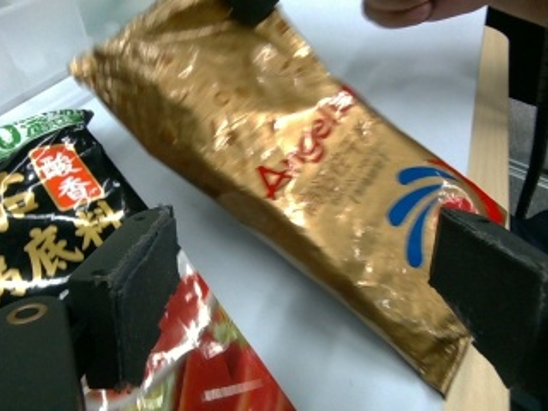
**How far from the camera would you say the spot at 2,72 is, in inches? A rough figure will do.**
around 8in

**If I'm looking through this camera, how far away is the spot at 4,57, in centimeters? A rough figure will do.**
around 19cm

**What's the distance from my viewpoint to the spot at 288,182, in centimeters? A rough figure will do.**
around 15cm

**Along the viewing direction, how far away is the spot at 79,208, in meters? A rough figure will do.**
around 0.14m

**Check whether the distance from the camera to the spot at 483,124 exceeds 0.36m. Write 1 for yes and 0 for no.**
0

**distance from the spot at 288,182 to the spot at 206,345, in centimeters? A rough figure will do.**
around 7cm

